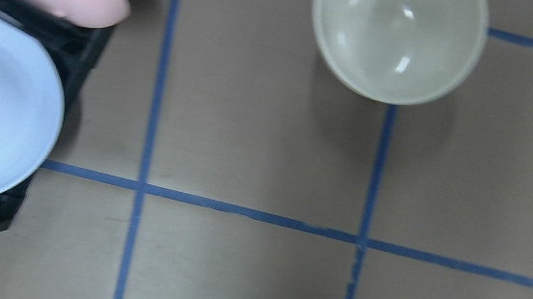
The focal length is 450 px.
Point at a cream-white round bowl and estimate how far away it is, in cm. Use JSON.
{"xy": [401, 33], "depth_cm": 45.8}
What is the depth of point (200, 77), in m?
0.467
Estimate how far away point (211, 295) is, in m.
0.486
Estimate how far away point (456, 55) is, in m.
0.416
